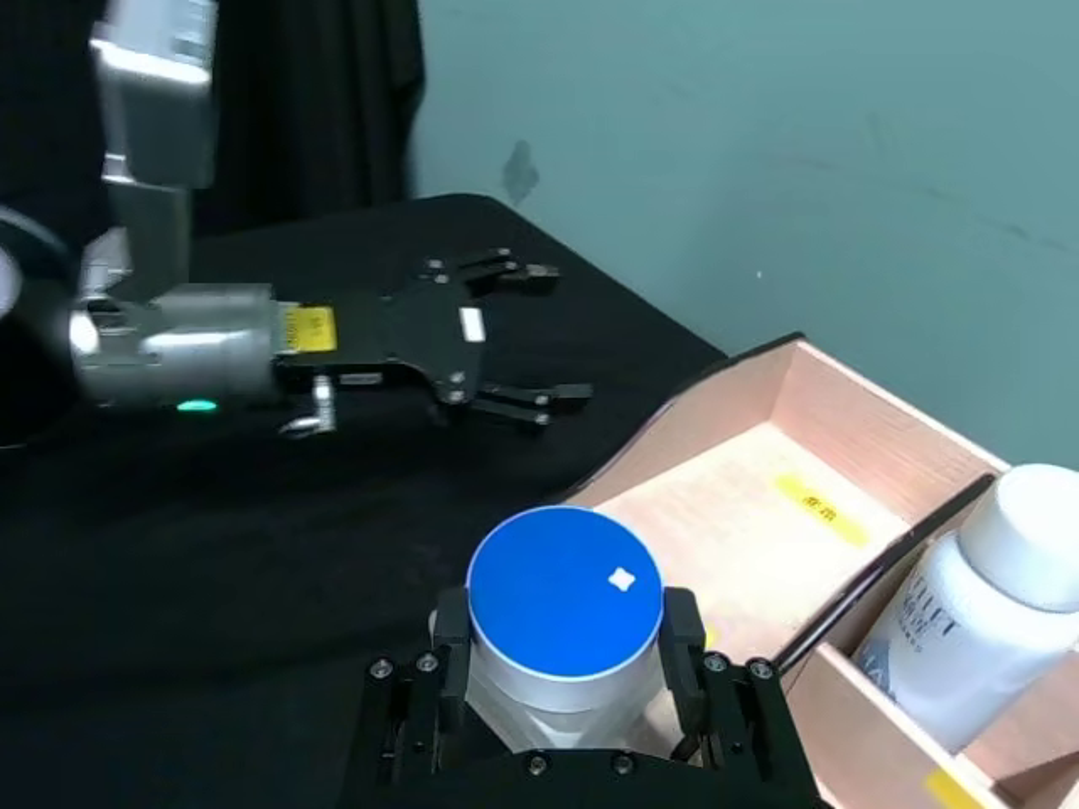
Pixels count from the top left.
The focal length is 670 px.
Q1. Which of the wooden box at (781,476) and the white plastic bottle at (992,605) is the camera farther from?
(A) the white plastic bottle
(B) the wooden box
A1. (B) the wooden box

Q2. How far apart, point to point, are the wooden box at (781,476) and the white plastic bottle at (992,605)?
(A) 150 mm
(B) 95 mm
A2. (A) 150 mm

